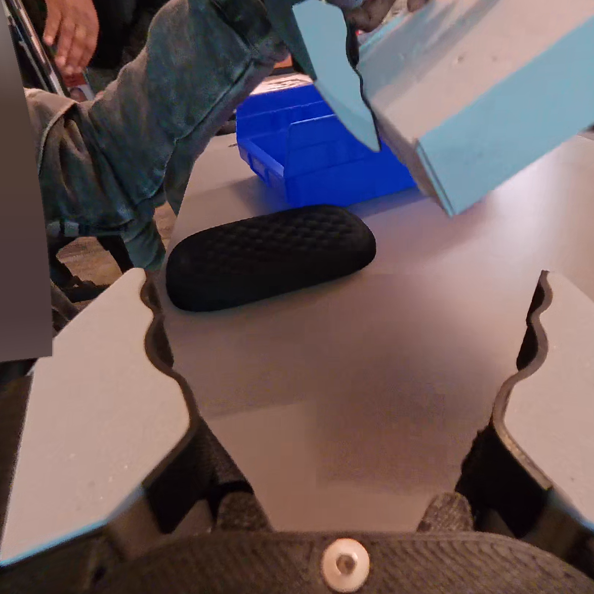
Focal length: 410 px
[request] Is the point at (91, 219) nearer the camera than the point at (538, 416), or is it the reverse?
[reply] The point at (538, 416)
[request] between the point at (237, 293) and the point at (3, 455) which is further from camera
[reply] The point at (237, 293)
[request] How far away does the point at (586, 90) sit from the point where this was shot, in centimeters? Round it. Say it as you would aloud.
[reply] Sixteen centimetres
